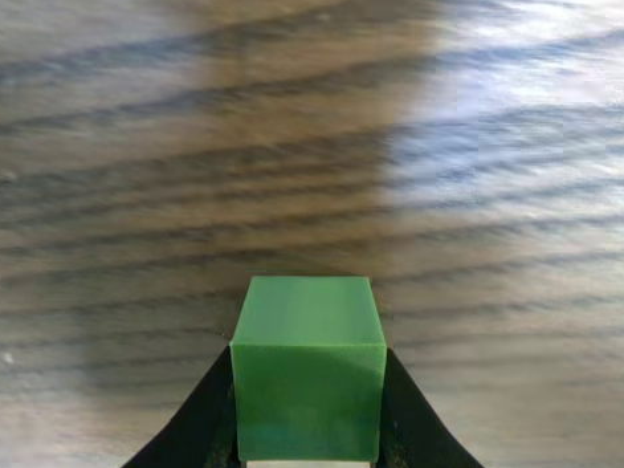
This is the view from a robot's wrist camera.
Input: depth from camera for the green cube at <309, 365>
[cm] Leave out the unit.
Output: 7.2
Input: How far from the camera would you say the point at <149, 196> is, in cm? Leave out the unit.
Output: 9.1
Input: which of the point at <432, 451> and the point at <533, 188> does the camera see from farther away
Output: point at <533, 188>
